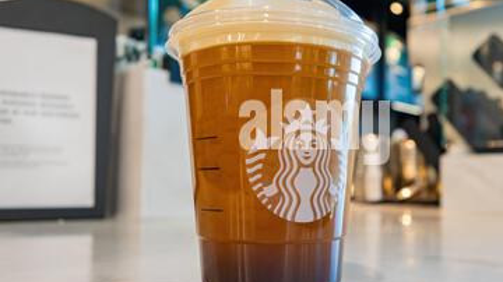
the clear plastic dome lid depth (from camera) - 38.6 cm.
